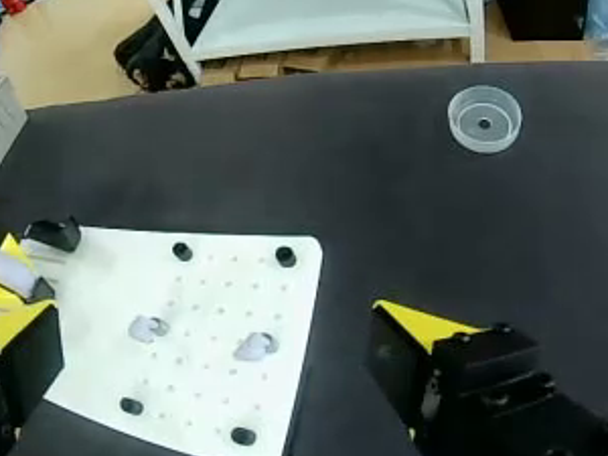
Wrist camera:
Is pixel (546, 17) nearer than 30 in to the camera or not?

Nope.

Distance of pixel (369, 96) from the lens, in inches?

14.4 in.

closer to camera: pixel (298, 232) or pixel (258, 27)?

Pixel (298, 232).

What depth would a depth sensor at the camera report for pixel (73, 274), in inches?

13.0 in.

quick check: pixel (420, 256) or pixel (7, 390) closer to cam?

Pixel (7, 390).

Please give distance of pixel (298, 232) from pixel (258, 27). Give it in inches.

57.7 in.

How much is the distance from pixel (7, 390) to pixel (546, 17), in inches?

66.9 in.

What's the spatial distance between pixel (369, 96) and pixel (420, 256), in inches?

6.4 in.

